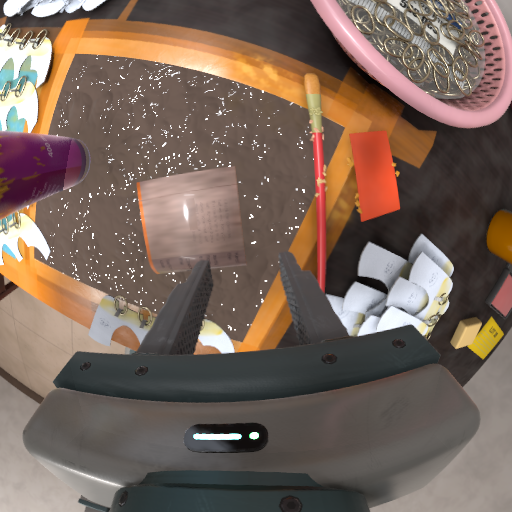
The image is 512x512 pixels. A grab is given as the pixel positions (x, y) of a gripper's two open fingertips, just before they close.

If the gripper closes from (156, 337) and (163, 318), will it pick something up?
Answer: No

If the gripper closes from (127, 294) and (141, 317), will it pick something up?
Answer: No

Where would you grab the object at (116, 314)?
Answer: [[104, 302], [137, 315]]

